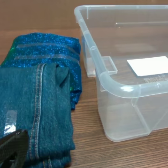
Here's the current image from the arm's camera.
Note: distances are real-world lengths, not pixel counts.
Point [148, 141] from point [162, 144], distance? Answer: Roughly 2.3 centimeters in a straight line.
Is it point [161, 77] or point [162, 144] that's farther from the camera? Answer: Point [161, 77], by depth.
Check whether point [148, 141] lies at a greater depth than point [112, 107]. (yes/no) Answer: yes
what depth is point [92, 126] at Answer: Maybe 26.7 centimeters.
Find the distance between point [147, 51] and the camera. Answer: The camera is 43.5 centimeters from point [147, 51].
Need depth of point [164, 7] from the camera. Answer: Point [164, 7] sits about 37.1 centimeters away.
